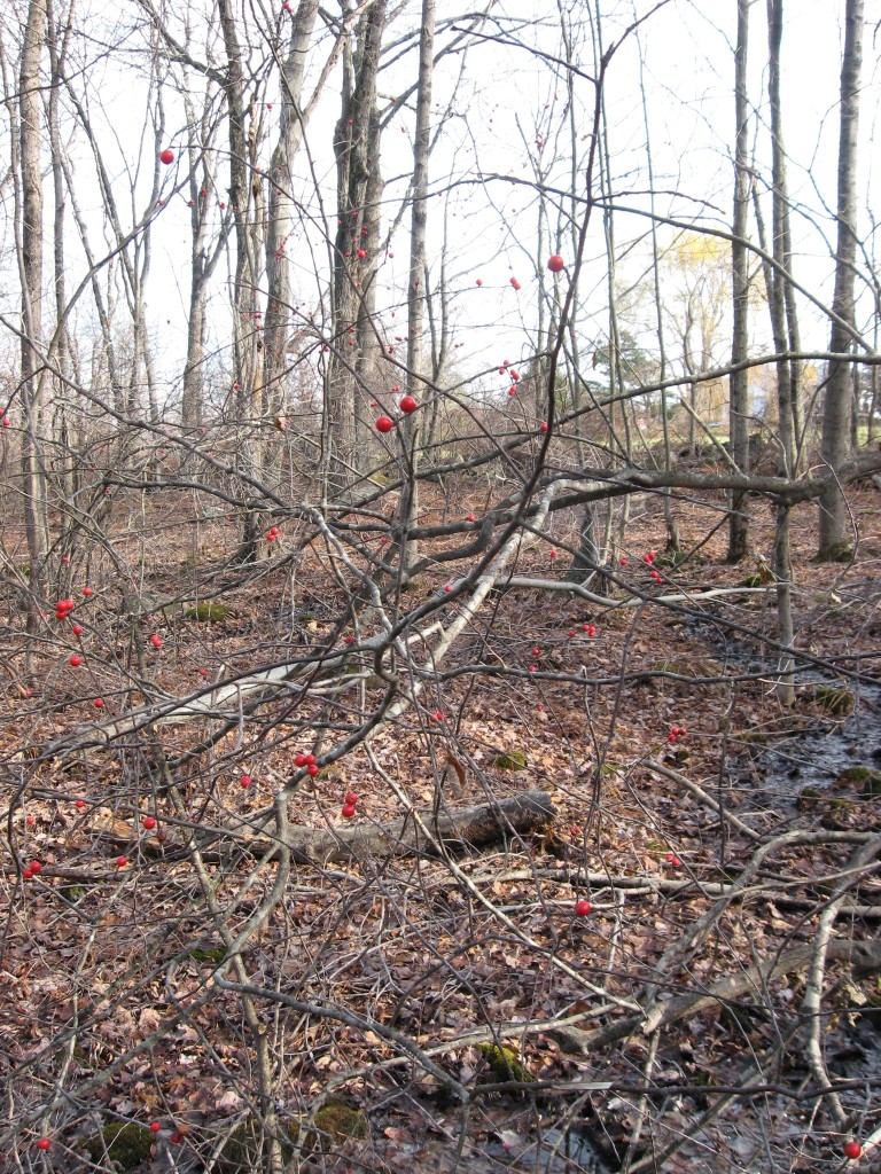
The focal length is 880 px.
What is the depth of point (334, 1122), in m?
3.020
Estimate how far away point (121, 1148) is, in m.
3.012
